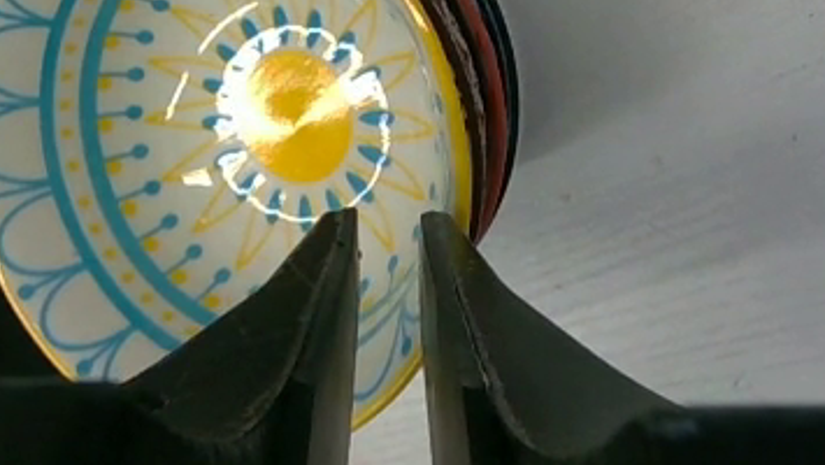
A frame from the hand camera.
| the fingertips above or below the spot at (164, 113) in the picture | below |
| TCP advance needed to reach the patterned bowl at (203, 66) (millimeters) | 67 |
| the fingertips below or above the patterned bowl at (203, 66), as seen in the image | below |
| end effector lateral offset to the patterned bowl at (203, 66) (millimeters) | left 44 |
